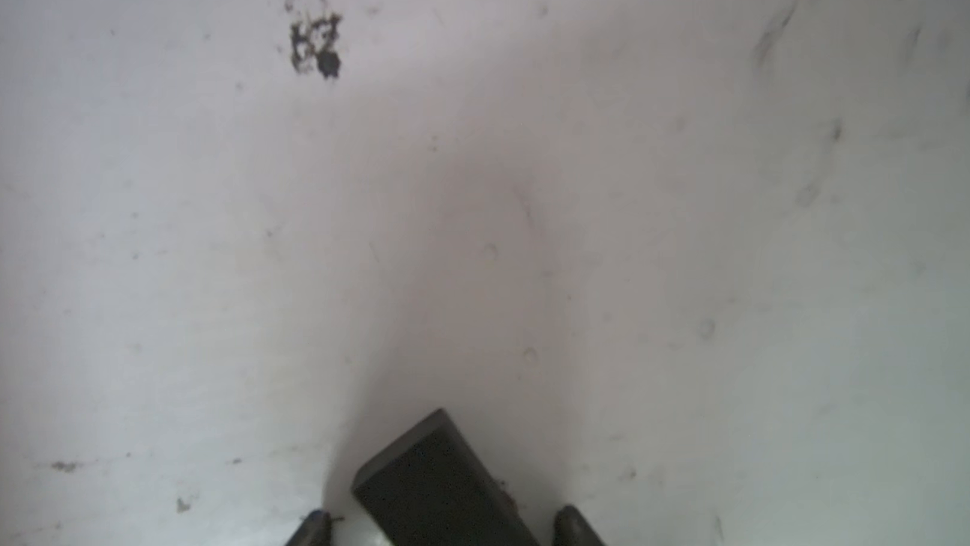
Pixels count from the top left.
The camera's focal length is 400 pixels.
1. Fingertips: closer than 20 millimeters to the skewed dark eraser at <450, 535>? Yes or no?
Yes
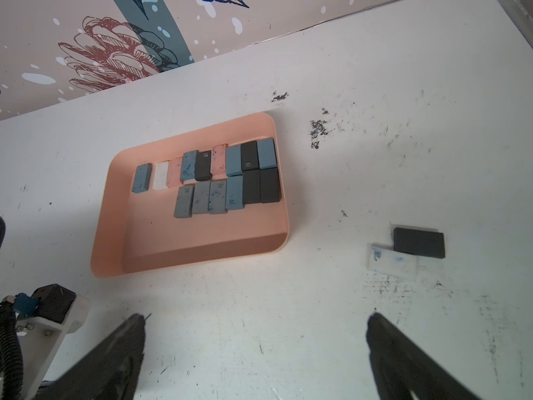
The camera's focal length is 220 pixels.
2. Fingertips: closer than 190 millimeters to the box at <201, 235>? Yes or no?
No
